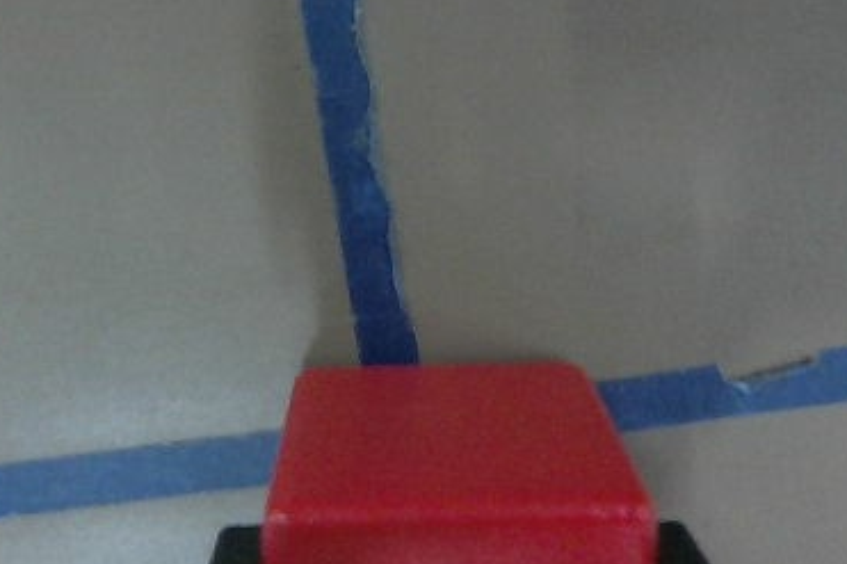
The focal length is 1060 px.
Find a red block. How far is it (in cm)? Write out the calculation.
Location: (462, 546)
Endpoints: (263, 554), (654, 554)
Apparent size = 654 - 263 = 391 px
Physical size ~ 4.7 cm
Distance from the camera = focal length * physical size / apparent size = 1060 * 4.7 / 391 = 12.7 cm
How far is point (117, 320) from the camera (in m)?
0.18
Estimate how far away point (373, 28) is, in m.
0.17
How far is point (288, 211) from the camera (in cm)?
17.4
